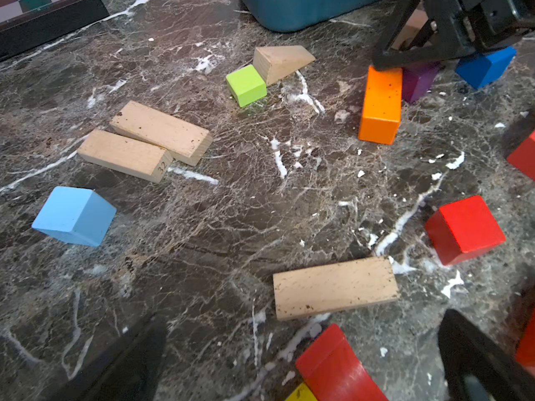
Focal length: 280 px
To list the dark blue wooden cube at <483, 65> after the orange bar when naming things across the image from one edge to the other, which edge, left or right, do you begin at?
left
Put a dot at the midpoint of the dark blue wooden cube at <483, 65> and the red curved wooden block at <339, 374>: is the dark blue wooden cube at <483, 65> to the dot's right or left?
right
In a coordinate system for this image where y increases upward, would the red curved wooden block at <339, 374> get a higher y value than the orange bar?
no
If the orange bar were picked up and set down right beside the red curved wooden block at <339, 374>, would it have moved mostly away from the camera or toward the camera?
toward the camera
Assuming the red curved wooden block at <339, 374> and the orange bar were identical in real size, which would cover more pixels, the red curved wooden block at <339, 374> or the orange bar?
the red curved wooden block
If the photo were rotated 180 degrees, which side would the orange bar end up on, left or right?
left
